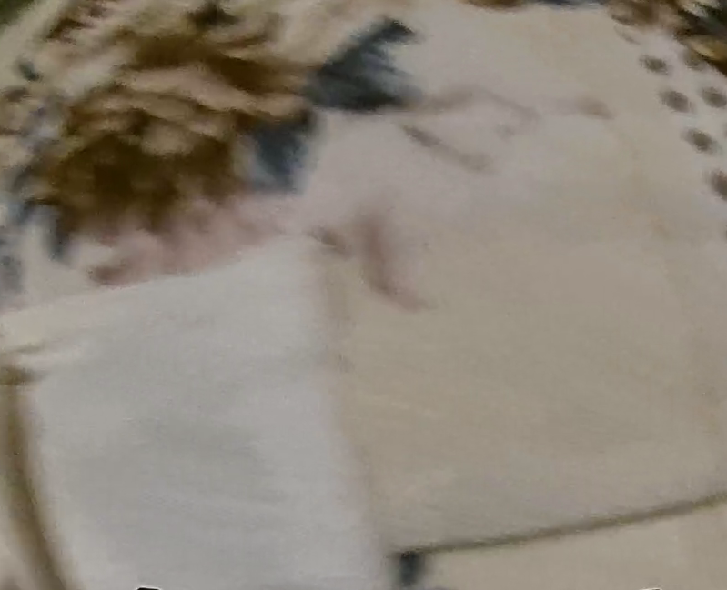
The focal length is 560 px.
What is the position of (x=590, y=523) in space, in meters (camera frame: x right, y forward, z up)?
(0.059, 0.129, -0.057)

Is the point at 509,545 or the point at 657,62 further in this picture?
the point at 657,62

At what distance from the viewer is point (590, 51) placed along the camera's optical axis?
7.47 inches

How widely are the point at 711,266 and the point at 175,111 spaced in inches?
8.46

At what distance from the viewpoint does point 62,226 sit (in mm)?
224

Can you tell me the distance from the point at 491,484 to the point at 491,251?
0.069m

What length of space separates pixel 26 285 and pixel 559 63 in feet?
0.759

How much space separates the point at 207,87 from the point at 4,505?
0.603 feet

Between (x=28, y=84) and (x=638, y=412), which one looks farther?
(x=28, y=84)

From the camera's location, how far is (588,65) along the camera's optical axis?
0.188 meters

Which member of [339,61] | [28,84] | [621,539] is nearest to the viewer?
[621,539]

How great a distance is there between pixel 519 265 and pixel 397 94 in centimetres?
8.3

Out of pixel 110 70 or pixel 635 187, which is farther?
pixel 110 70

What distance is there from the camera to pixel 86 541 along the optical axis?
0.154m

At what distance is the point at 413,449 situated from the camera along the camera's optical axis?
5.89 inches

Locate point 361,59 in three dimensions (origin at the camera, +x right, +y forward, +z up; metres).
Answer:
(-0.002, 0.213, 0.095)

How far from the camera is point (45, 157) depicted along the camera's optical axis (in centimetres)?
25.0

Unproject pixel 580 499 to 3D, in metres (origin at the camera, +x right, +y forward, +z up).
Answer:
(0.057, 0.133, -0.051)

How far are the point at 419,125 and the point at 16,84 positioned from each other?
272 millimetres

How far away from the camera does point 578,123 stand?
0.586ft

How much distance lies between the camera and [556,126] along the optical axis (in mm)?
180

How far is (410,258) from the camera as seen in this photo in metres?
0.174

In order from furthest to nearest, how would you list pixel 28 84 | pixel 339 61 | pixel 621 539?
pixel 28 84 → pixel 339 61 → pixel 621 539
